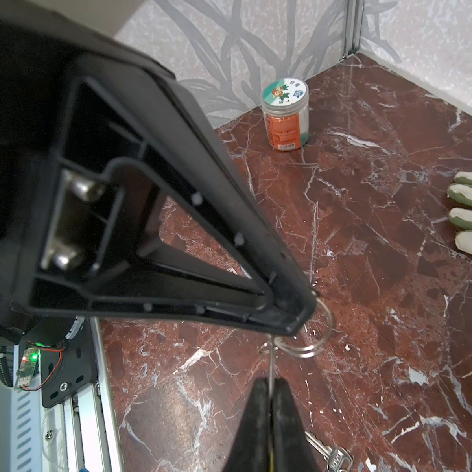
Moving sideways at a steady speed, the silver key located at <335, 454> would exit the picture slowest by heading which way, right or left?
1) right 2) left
2)
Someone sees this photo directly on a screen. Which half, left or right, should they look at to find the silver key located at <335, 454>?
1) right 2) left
1)
